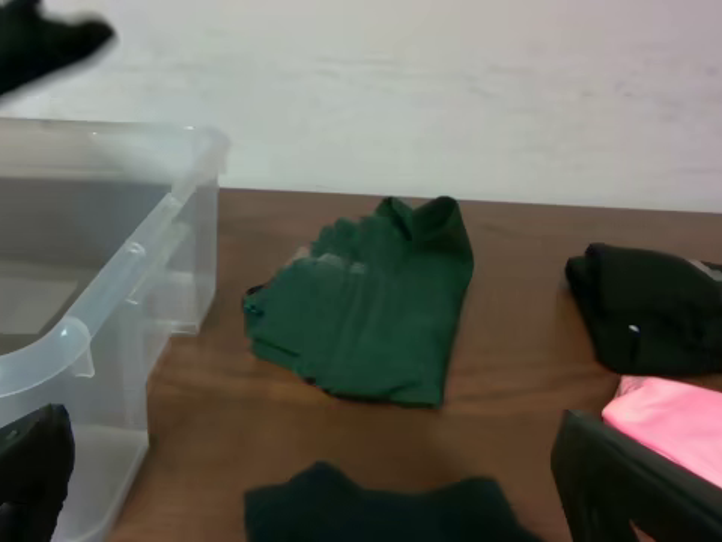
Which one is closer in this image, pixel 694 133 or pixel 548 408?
pixel 548 408

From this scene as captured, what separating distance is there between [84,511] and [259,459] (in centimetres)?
9.5

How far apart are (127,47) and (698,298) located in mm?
602

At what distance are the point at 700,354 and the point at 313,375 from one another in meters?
0.267

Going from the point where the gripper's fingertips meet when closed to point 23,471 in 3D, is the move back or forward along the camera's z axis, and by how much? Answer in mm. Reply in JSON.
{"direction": "back", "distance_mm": 20}

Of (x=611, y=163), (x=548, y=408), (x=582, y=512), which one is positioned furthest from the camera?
(x=611, y=163)

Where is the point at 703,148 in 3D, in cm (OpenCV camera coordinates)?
(39.3, -14.2, 60.1)

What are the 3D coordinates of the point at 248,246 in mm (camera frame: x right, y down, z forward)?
(-115, -25, 489)

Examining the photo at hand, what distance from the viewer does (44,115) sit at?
0.570 metres

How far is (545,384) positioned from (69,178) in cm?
39.5

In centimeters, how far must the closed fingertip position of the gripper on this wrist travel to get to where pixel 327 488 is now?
18.5

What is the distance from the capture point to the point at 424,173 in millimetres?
615

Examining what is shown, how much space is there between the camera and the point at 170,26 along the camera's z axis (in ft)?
1.719

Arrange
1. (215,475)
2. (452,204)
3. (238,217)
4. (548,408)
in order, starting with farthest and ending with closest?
(238,217) → (452,204) → (548,408) → (215,475)

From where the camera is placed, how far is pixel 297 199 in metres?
0.596

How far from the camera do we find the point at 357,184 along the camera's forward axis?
62.2 cm

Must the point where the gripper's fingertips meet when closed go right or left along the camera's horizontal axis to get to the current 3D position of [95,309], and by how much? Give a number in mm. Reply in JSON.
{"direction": "left", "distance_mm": 92}

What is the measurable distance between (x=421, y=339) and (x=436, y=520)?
0.111 meters

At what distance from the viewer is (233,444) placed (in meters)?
0.287

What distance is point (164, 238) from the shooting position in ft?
0.787

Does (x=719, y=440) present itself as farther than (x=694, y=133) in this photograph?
No

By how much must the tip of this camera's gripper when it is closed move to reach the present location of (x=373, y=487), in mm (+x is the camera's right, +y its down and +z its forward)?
(16, 85, 177)

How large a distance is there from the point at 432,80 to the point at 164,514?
1.634 ft

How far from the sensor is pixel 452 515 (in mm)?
255

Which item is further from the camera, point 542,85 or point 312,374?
point 542,85

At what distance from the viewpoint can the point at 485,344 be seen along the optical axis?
1.265 ft

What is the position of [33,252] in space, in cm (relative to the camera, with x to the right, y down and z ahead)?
(-29.5, -1.7, 41.1)
